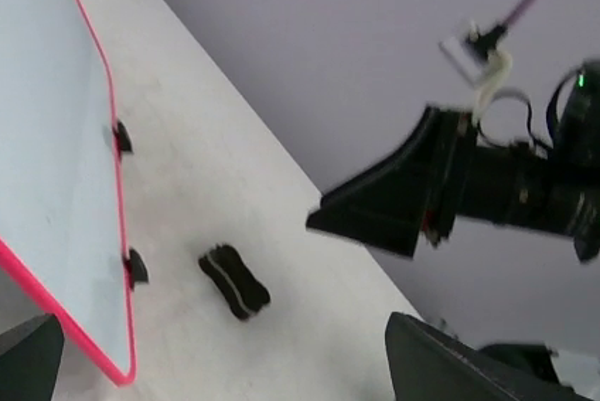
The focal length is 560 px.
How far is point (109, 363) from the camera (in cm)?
30.2
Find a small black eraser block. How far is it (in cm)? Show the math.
Pixel: (245, 295)
Opposite edges: (212, 248), (257, 312)
Span in pixels = √((257 - 212)² + (312 - 248)²) = 78 px
Actual span ≈ 6.9 cm
Depth = focal length · actual span / span in pixels = 560 · 6.9 / 78 = 49.5 cm
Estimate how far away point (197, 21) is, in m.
0.89
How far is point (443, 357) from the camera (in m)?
0.11
